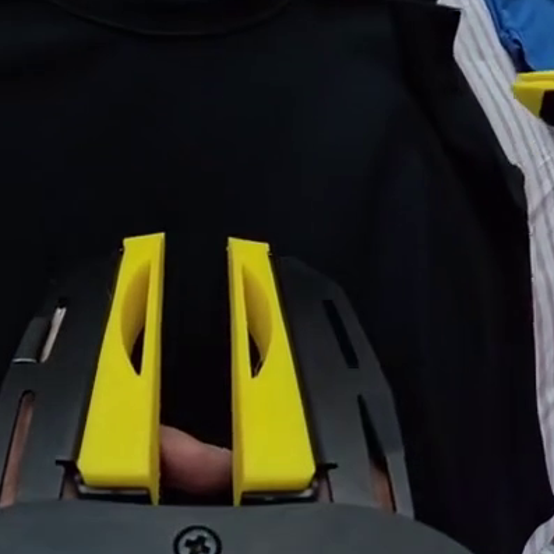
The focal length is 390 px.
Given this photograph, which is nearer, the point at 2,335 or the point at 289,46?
the point at 2,335

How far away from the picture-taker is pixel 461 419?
1.113 feet

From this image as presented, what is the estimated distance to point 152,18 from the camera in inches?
8.58

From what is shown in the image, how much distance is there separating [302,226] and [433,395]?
18.0 centimetres

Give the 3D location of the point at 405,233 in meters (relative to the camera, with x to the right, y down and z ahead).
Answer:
(0.105, -0.033, 0.315)

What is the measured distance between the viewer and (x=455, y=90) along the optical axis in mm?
374

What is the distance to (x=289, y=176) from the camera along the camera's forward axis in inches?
10.49

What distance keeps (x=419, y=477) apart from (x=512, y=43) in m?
0.585

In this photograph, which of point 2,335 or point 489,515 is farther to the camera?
point 489,515

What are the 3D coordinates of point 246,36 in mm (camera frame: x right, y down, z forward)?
(-16, -175, 257)

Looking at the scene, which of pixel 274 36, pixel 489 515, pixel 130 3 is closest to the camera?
pixel 130 3

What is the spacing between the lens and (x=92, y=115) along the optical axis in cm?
20.0

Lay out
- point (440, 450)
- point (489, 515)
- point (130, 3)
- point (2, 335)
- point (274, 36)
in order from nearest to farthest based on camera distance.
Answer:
point (2, 335), point (130, 3), point (274, 36), point (440, 450), point (489, 515)

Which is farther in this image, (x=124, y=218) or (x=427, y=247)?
(x=427, y=247)

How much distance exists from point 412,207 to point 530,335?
9.08 inches

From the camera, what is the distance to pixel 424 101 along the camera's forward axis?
0.353m

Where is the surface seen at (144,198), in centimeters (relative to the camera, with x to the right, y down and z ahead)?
(-7.5, -4.5, 21.5)

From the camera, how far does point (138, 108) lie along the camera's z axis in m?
0.215

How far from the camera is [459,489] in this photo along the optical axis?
33.8cm

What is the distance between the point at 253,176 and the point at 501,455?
39.9 cm

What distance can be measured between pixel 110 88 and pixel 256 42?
0.390 feet

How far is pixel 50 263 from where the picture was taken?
18.6 cm

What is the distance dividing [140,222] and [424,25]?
1.161ft
